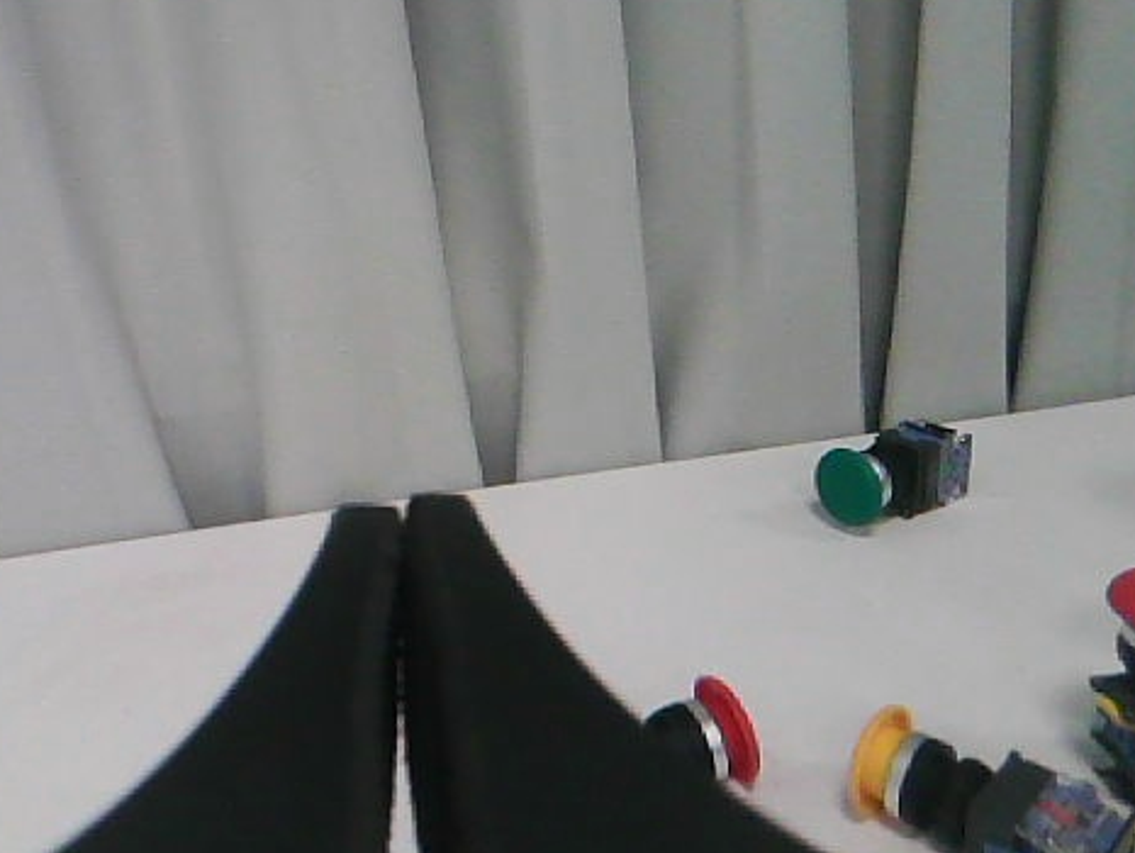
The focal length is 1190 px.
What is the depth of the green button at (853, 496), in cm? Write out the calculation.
Physical size ~ 3.6 cm
Endpoints: (853, 452), (853, 525)
Size in pixels = 525 - 452 = 73 px
Depth = focal length * physical size / size in pixels = 1190 * 3.6 / 73 = 58.7 cm
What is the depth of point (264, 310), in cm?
62.3
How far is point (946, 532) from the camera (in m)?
0.569
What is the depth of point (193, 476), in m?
0.662
